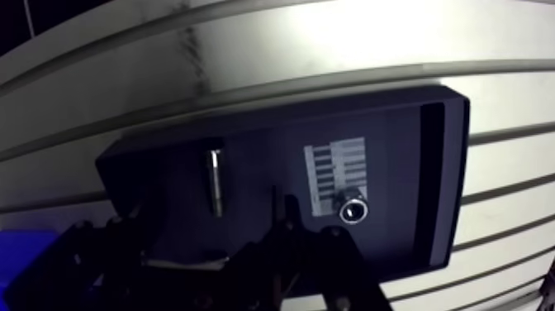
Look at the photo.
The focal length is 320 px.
[request] Looking from the camera, how much further away is the surface at 380,267 than the surface at 340,50?
[reply] 2.1 inches
[request] Looking from the camera, how much further away is the surface at 376,188 than the surface at 431,80?
[reply] 1.0 inches
[request] Looking from the camera, how much further away is the surface at 362,172 than the surface at 431,36?
[reply] 1.3 inches
[request] Could you estimate how far the surface at 277,62 is from the camera?
[reply] 6.5 inches
